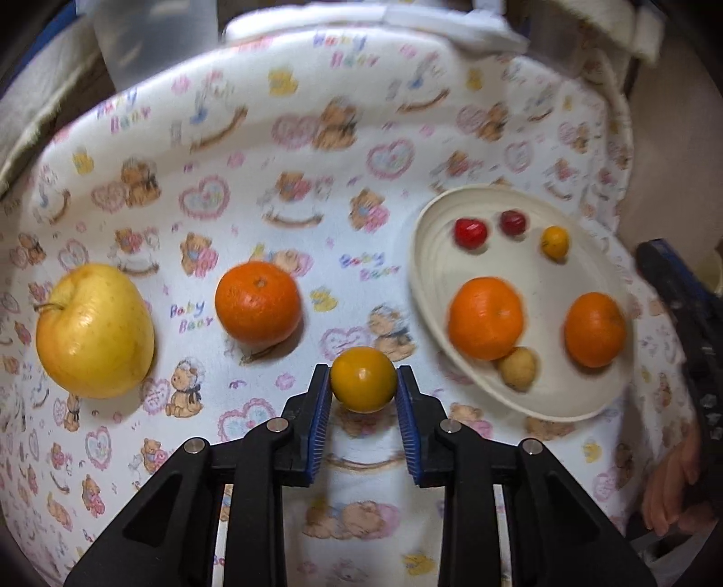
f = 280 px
**Would swinging the camera left bring the white plate at <563, 394> closer to the middle of the image?**
No

**Does a leftward nudge carry the white plate at <563, 394> toward the centre or away from the centre of the image?**
Toward the centre

